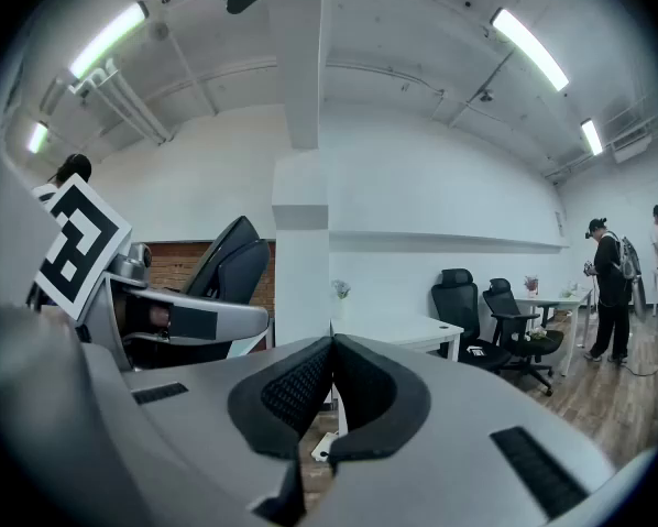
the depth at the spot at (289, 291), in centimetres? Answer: Roughly 121.9 cm.
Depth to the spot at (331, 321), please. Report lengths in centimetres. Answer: Roughly 126.3 cm.
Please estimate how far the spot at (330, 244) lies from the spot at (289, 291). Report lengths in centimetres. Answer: Roughly 53.5 cm.
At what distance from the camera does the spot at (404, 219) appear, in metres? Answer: Roughly 1.340 m.
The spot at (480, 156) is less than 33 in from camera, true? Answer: No.
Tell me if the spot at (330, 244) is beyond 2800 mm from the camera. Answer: No.
